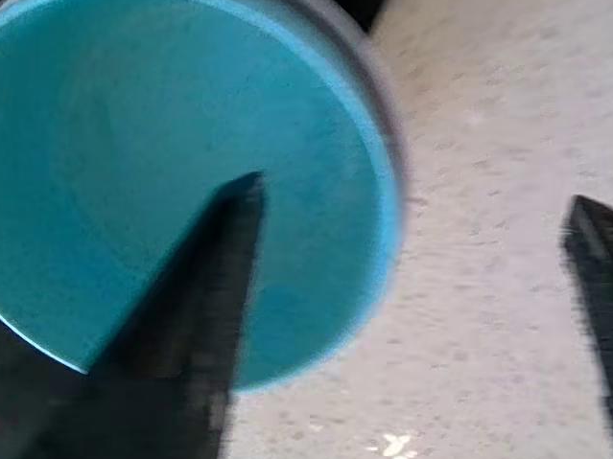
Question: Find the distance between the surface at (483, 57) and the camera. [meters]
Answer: 0.207

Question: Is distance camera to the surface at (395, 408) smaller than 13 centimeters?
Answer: No.

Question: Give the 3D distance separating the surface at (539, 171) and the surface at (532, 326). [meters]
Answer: 0.066

